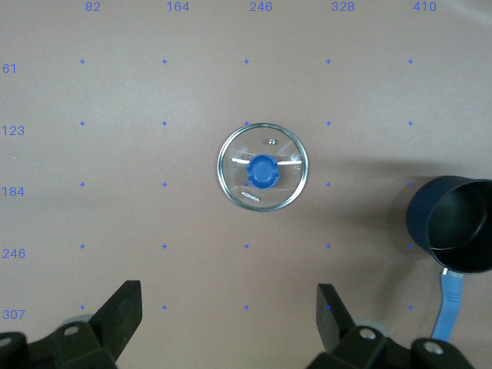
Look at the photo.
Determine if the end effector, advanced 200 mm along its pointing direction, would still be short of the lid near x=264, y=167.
Yes
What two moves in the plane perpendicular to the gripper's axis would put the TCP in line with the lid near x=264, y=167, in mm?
38 mm to the right and 66 mm up
